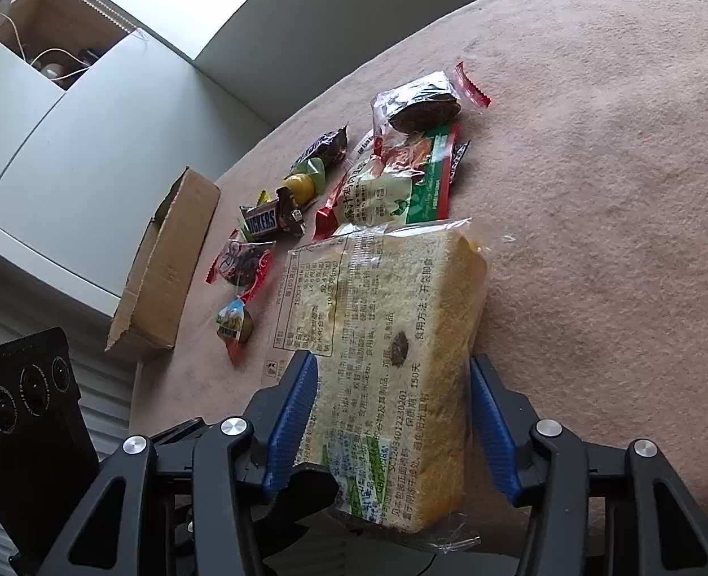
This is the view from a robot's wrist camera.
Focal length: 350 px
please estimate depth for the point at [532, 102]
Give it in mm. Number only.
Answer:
156
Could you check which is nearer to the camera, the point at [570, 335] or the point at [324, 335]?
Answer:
point at [570, 335]
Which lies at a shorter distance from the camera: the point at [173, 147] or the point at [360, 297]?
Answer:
point at [360, 297]
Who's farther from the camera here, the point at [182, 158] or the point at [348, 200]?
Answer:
point at [182, 158]
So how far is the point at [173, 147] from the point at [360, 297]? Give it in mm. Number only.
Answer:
733
